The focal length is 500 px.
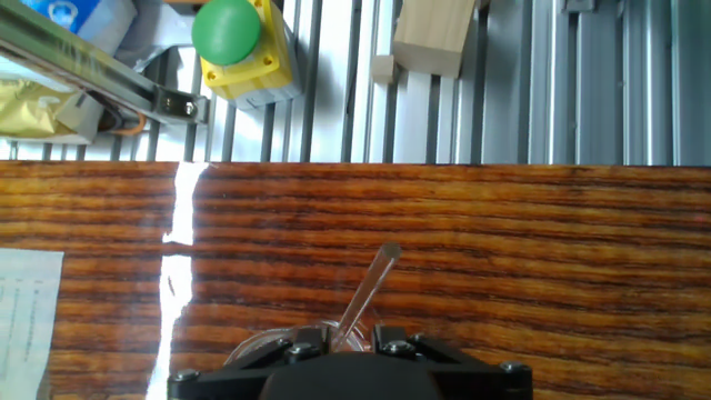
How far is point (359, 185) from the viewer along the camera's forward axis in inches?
18.20

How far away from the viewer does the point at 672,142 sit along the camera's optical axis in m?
0.42

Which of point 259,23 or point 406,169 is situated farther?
point 406,169

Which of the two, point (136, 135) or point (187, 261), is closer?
point (187, 261)

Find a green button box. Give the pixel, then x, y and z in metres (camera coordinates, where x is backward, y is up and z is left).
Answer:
[240, 45], at (-0.410, 0.123, 0.096)

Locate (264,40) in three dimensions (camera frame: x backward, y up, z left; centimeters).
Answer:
(-42.6, 13.1, 8.0)

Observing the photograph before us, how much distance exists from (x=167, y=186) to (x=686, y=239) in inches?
18.28

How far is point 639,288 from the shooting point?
0.41m

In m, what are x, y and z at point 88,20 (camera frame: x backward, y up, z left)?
(-0.469, 0.163, 0.252)

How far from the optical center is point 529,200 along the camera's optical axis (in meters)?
0.43

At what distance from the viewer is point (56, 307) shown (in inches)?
19.57

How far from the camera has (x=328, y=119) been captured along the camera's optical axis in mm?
481

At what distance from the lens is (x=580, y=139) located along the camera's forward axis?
1.432 ft

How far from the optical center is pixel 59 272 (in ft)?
1.65

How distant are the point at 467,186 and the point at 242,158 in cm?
21.6

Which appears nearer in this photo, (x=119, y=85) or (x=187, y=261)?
(x=119, y=85)

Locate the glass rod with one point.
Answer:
(367,291)

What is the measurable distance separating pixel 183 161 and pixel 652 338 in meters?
0.44

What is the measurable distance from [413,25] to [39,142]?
0.41 meters
